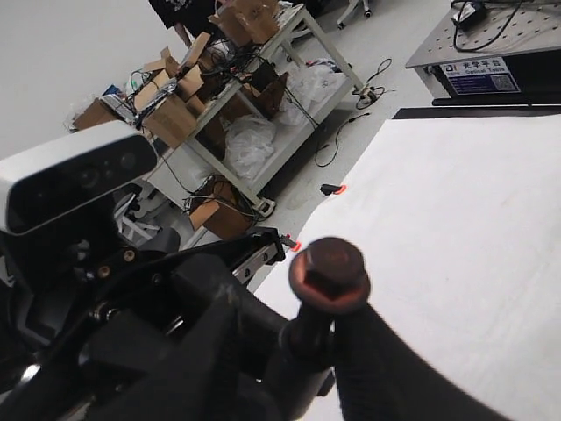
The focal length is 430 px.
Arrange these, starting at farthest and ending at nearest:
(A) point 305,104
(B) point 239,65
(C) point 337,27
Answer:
(C) point 337,27 → (A) point 305,104 → (B) point 239,65

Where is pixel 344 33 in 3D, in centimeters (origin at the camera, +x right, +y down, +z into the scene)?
(41.8, -114.3, 312.5)

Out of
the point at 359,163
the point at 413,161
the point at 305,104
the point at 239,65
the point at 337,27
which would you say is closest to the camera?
the point at 413,161

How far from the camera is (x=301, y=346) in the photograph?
110mm

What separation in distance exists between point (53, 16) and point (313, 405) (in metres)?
3.306

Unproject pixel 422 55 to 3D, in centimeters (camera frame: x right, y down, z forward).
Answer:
(22.9, -22.8, 72.6)

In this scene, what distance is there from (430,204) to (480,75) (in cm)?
23.3

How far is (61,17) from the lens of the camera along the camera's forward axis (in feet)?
9.833

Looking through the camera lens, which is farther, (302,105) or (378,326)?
(302,105)

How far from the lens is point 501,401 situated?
1.181ft

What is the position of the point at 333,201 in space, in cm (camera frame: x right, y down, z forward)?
(7.8, 1.5, 71.0)

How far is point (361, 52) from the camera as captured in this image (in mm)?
2699

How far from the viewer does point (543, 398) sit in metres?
0.342

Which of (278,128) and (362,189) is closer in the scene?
(362,189)

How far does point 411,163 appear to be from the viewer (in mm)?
646

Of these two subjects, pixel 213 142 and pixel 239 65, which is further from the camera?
pixel 213 142

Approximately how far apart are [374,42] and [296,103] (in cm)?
72.7

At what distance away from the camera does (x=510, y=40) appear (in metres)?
0.593

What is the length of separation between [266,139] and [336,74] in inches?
19.74

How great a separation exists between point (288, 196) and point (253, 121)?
0.496 metres

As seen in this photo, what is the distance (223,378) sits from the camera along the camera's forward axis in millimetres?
81

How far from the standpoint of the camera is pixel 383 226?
59.2cm

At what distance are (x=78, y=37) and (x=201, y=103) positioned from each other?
64.14 inches
